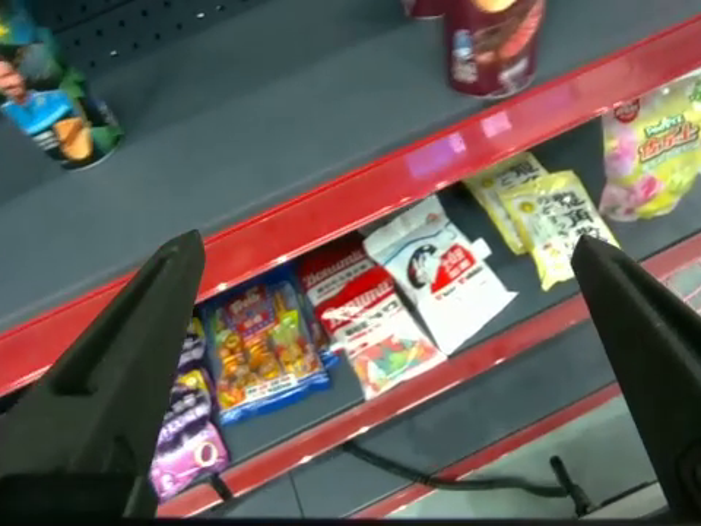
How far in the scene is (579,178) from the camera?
2.598ft

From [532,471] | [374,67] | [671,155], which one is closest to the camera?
[374,67]

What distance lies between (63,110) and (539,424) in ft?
3.227

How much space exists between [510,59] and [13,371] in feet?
1.363

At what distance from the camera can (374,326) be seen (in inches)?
27.74

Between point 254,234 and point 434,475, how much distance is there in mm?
818

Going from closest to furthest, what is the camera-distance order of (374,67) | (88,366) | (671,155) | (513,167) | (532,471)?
(88,366) < (374,67) < (671,155) < (513,167) < (532,471)

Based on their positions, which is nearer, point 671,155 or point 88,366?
point 88,366

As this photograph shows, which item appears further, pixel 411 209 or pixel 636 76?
pixel 411 209

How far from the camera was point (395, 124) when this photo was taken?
363 millimetres

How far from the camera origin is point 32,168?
45.7cm

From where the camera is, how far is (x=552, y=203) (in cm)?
76.9

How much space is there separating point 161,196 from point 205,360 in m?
0.434

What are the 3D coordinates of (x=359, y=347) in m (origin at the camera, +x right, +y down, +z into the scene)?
(0.013, 0.123, 0.702)

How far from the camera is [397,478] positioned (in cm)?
98.1

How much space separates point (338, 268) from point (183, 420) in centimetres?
32.7

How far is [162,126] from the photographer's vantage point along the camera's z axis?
1.462 feet

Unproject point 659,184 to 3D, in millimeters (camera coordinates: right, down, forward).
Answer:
(453, -114, 707)

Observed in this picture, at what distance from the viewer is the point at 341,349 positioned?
723mm

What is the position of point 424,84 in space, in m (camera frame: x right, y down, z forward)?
(0.058, -0.141, 0.385)

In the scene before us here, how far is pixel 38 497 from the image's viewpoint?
63 millimetres

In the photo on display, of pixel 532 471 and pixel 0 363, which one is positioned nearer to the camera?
pixel 0 363

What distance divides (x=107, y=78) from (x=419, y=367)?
1.727 feet
